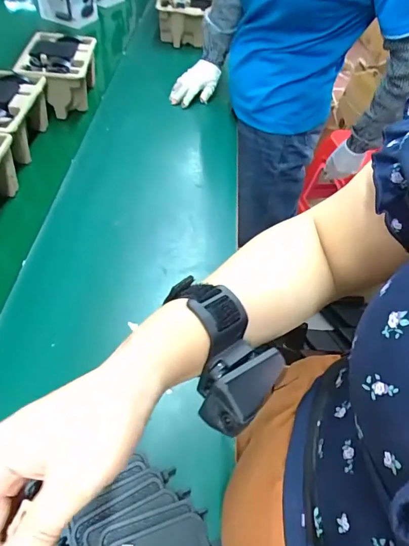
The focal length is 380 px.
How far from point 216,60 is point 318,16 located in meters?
0.382

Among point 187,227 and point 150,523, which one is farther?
point 187,227

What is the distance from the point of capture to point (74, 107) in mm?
949

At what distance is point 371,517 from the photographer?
0.210 metres

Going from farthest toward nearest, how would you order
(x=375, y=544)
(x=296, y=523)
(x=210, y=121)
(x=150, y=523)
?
(x=210, y=121), (x=150, y=523), (x=296, y=523), (x=375, y=544)

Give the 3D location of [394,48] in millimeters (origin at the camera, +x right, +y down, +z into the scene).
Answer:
(348, -412, 700)

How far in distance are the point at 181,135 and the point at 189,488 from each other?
745 mm

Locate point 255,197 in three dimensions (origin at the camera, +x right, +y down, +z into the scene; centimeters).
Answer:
(13.7, -20.0, 101.8)

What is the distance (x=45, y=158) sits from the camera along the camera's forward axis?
2.972 feet

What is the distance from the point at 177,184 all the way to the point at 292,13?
38.8 cm

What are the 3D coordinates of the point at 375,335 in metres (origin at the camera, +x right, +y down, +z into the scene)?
(0.081, 0.029, 0.181)

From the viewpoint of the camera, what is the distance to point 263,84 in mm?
851

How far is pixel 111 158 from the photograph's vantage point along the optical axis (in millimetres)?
888

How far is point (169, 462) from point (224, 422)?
0.265m

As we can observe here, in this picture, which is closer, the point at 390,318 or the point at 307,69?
the point at 390,318

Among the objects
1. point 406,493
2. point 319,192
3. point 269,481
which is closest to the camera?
point 406,493

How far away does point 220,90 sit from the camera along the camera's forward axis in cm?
106.3

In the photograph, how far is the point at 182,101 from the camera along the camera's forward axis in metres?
1.007

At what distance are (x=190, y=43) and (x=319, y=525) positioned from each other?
1.493 meters

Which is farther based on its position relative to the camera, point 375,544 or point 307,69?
point 307,69

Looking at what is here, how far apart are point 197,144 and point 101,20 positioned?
107.9cm

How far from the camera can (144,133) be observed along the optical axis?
94.8 centimetres

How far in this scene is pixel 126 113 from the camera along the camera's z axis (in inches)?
40.05
